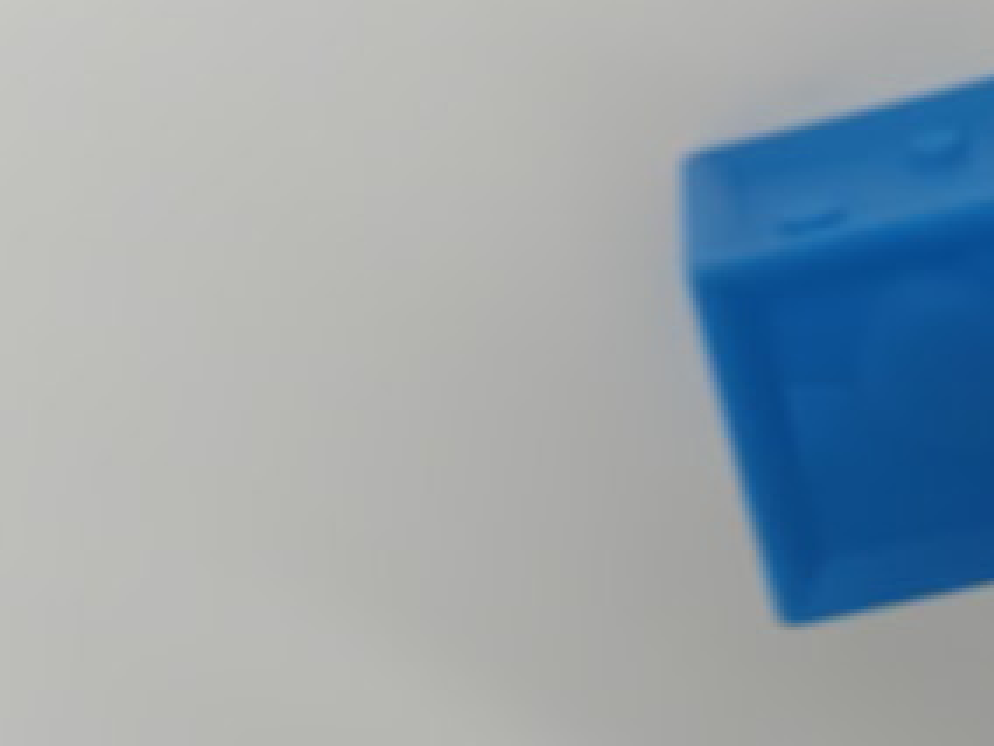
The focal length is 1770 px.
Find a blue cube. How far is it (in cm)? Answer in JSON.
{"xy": [911, 281], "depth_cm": 22.3}
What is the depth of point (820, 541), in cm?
23.4
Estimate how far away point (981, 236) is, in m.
0.221
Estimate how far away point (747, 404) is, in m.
0.229
